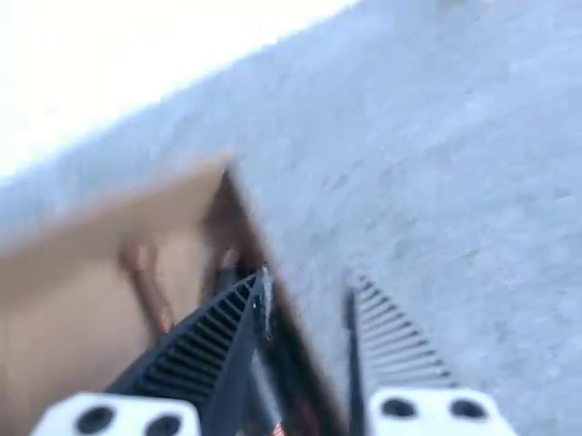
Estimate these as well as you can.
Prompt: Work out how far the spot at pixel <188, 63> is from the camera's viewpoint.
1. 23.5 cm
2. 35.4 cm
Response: 2. 35.4 cm

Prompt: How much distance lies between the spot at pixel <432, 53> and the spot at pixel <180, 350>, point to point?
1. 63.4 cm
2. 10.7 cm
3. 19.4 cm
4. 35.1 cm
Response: 4. 35.1 cm

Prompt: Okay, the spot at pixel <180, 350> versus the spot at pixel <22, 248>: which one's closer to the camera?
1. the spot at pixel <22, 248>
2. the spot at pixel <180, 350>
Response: 2. the spot at pixel <180, 350>

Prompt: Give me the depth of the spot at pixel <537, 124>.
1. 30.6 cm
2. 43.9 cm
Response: 1. 30.6 cm

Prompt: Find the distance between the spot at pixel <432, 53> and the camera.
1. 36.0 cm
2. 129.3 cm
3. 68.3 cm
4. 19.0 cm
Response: 1. 36.0 cm

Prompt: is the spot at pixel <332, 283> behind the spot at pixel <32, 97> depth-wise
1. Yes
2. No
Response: 2. No

